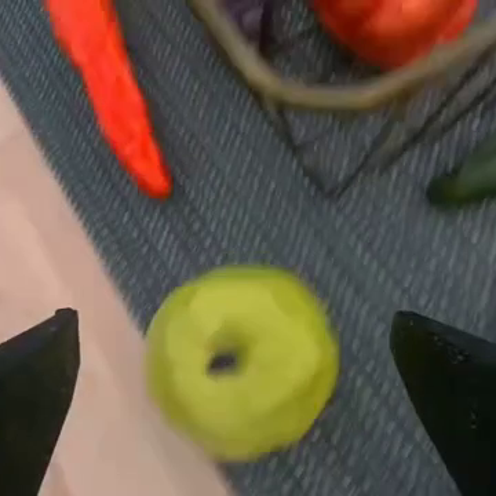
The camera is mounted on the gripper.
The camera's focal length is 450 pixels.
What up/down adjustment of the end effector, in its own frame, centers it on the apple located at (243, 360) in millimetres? 28 millimeters down in the wrist view.
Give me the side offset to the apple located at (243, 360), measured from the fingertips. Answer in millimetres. Best guess: 4 millimeters right.
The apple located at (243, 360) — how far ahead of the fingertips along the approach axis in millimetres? About 26 millimeters along the axis.
